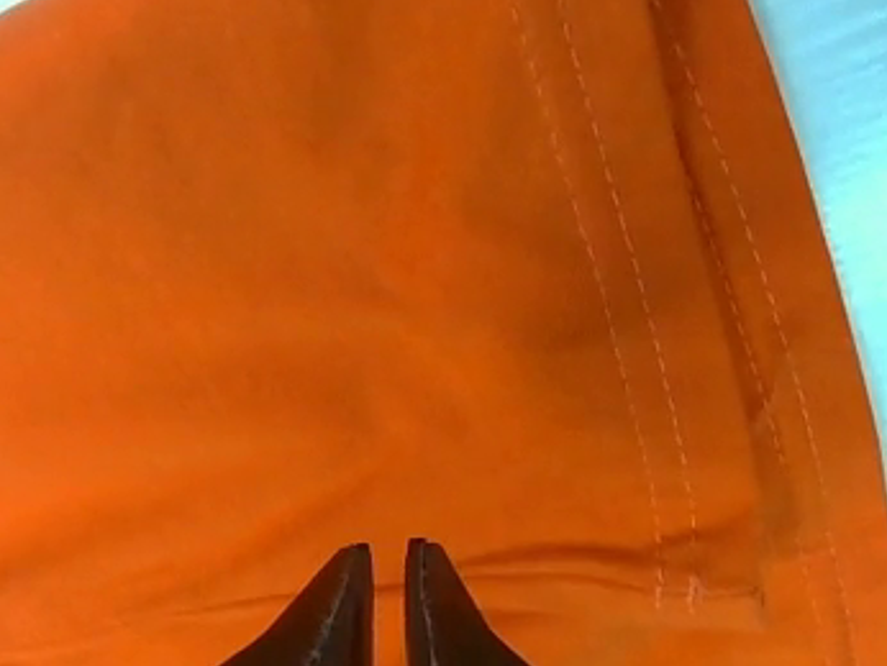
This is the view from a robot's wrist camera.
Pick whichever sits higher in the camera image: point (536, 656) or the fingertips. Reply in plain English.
In the camera image, the fingertips appear higher than point (536, 656).
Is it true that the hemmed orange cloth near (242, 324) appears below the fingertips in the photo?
No.
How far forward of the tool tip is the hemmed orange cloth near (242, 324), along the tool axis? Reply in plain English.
Approx. 2.3 inches.
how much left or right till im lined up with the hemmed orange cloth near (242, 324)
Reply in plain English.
I'd say 1.1 inches left.
